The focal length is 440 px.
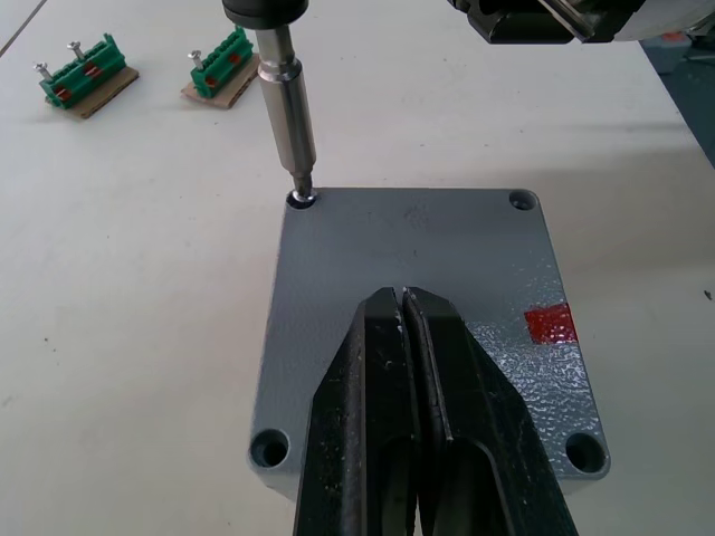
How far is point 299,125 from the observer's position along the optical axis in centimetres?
10.1

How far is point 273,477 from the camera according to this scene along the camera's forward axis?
0.269 ft

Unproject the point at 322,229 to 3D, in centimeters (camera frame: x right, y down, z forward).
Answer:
(-1.0, -1.0, 11.4)

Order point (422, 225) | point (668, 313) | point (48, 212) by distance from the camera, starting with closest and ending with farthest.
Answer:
1. point (422, 225)
2. point (668, 313)
3. point (48, 212)

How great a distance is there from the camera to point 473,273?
0.357 feet

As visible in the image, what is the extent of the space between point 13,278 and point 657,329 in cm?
25.7

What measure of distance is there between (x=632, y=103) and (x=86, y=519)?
30.1 cm

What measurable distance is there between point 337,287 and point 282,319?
0.050 ft

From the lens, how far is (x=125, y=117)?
23.7 centimetres

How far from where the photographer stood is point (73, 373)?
0.16m

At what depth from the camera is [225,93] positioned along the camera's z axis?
0.770 feet

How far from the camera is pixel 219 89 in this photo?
235 mm

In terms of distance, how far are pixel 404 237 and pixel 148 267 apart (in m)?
0.12

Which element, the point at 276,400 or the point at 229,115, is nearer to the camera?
the point at 276,400

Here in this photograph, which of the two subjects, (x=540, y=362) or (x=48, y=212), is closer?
(x=540, y=362)

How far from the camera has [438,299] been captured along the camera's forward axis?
0.09 meters

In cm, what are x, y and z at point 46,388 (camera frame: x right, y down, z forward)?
(-11.2, 4.4, 15.4)
